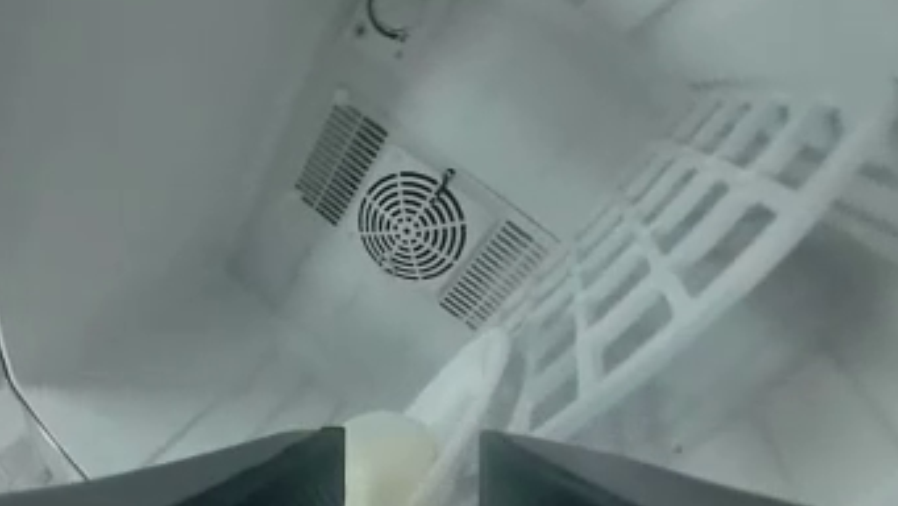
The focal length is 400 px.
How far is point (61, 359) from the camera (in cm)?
21.9
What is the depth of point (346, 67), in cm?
26.0
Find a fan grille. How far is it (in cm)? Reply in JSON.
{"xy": [412, 214], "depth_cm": 27.2}
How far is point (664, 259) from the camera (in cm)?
11.0
